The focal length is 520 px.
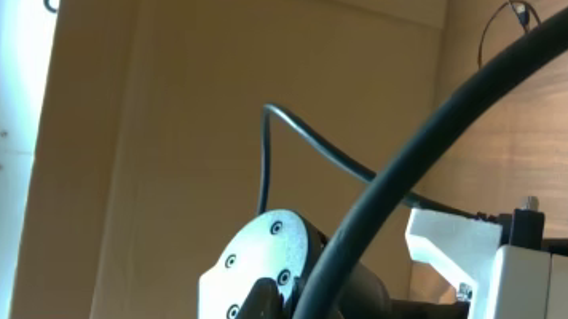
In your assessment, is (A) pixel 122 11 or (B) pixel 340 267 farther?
(A) pixel 122 11

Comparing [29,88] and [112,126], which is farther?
[29,88]

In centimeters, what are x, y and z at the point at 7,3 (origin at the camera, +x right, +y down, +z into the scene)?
(-113.3, -63.7, 207.8)

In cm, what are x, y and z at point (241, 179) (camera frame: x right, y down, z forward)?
(-7.9, 3.6, 99.1)

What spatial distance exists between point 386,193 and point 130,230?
3.068 ft

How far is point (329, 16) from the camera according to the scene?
3.299ft

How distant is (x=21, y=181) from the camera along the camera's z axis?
2.154 meters

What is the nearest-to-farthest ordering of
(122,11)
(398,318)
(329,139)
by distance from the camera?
(398,318)
(122,11)
(329,139)

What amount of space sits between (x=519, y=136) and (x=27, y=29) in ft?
6.554

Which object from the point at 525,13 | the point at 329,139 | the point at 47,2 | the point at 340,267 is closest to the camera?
the point at 340,267

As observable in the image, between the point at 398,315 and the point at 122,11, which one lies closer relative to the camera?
the point at 398,315

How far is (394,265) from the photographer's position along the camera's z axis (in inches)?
41.69

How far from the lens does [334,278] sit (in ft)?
0.247

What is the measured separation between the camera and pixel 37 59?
6.976ft

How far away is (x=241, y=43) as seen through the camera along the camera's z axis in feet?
3.197

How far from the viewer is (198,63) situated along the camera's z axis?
3.152ft

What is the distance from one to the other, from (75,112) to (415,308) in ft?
2.665

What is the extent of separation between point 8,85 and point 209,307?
2.209m

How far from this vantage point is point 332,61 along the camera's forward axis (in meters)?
1.015

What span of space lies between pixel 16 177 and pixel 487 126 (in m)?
1.926

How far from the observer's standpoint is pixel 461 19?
0.994 meters

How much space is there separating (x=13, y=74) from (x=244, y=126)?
5.093 ft

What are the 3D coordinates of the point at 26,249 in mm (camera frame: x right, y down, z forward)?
(-446, 154, 919)
